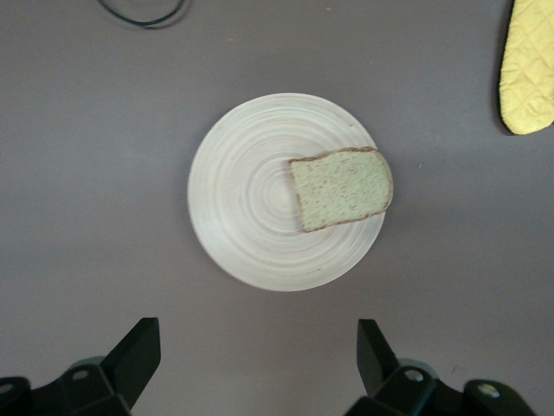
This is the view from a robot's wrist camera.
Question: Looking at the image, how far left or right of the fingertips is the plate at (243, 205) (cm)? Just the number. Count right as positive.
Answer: -4.8

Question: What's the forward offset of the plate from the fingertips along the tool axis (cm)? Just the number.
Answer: 37.7

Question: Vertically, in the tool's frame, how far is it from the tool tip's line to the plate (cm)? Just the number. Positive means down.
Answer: -3.9

